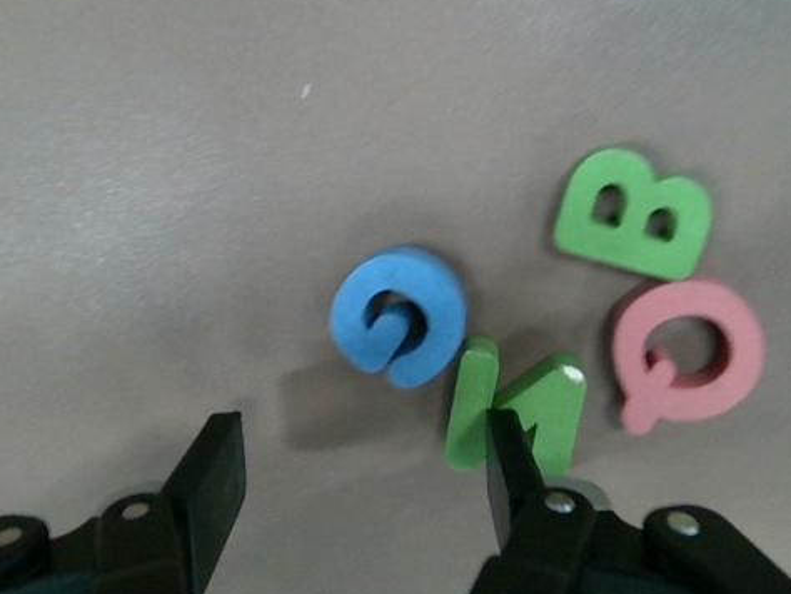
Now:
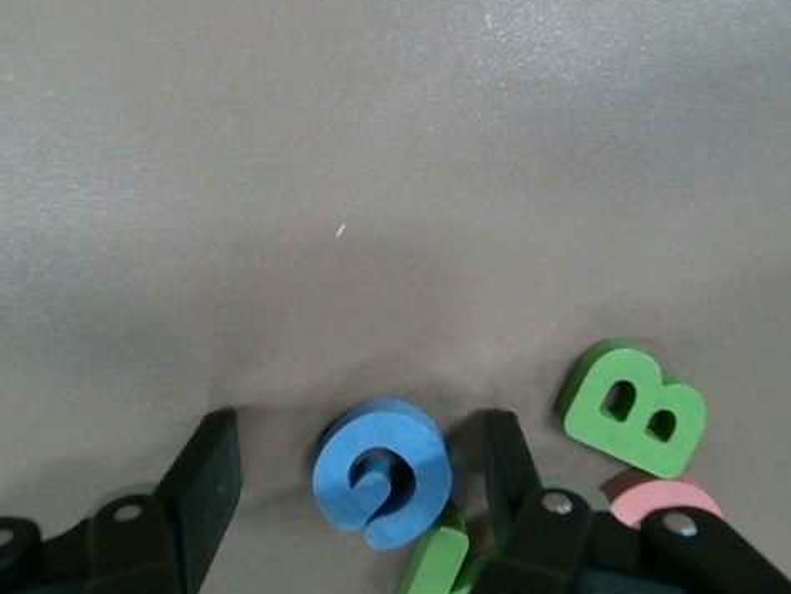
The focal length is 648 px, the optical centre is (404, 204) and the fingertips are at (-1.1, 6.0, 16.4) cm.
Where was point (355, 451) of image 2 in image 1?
[367, 295]
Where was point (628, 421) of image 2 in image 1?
[623, 226]
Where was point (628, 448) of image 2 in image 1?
[628, 254]
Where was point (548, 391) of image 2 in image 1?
[541, 211]
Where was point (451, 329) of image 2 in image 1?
[439, 169]
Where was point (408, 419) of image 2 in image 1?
[412, 262]
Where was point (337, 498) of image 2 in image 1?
[356, 340]
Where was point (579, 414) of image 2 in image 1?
[570, 227]
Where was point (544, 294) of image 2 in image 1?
[518, 113]
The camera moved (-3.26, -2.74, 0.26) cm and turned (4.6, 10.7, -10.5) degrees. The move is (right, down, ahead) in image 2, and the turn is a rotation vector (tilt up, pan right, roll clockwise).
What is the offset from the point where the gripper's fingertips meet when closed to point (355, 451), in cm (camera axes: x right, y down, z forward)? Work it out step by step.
Match in image 1: (367, 295)
Lens distortion: small
Corrected for the turn = (367, 295) rotated by (-4.6, -10.7, 10.5) degrees = (220, 332)
Disparity in x = 220 - 355 = -135 px
Pixels from centre = 220 - 404 = -184 px
Depth = (focal length * move right - pixels from centre * move ahead) / disparity = (648 * (-3.26) - (-184) * 0.26) / (-135) = (-2112.48 - (-47.84)) / (-135) = -2064.64 / (-135) = 15.3 cm
Right of the camera = (x - centre x) * depth / focal length = (355 - 404) * 15.3 / 648 = -1.2 cm
Down from the camera = (y - centre y) * depth / focal length = (451 - 204) * 15.3 / 648 = 5.8 cm
From the fingertips = (right, down, depth) - fingertips = (-1.2, 5.8, 15.3) - (-1.1, 6.0, 16.4) = (-0.1, -0.2, -1.1) cm
Would the fingertips close on that exact spot? yes
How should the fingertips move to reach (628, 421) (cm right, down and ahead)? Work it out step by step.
Match in image 1: (623, 226)
Lens distortion: small
Corrected for the turn = (623, 226) rotated by (-4.6, -10.7, 10.5) degrees = (485, 304)
Disparity in x = 485 - 628 = -143 px
Pixels from centre = 485 - 404 = 81 px
Depth = (focal length * move right - pixels from centre * move ahead) / disparity = (648 * (-3.26) - 81 * 0.26) / (-143) = (-2112.48 - 21.06) / (-143) = -2133.54 / (-143) = 14.9 cm
Right of the camera = (x - centre x) * depth / focal length = (628 - 404) * 14.9 / 648 = 5.2 cm
Down from the camera = (y - centre y) * depth / focal length = (421 - 204) * 14.9 / 648 = 5.0 cm
From the fingertips = (right, down, depth) - fingertips = (5.2, 5.0, 14.9) - (-1.1, 6.0, 16.4) = (6.3, -1.0, -1.5) cm
Would the fingertips close on that exact spot? no
